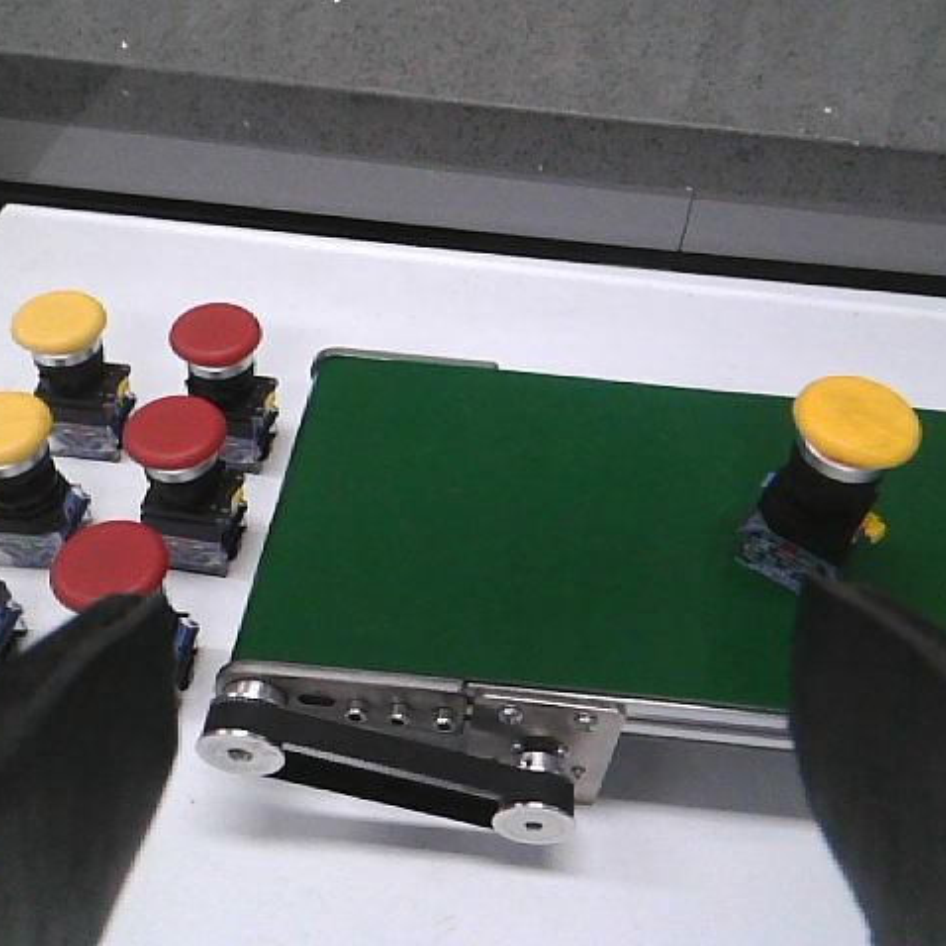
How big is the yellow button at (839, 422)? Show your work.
True size ≈ 3.8 cm
Edges: (796, 422), (919, 422)
Size in pixels = 919 - 796 = 123 px
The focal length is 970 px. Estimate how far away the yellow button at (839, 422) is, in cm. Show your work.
Depth = focal length · true size / size in pixels = 970 · 3.8 / 123 = 30.0 cm
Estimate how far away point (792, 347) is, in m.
0.54
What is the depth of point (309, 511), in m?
0.36
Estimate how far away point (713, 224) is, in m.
0.57
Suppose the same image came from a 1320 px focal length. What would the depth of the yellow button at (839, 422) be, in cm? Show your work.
Depth = focal length · true size / size in pixels = 1320 · 3.8 / 123 = 40.8 cm
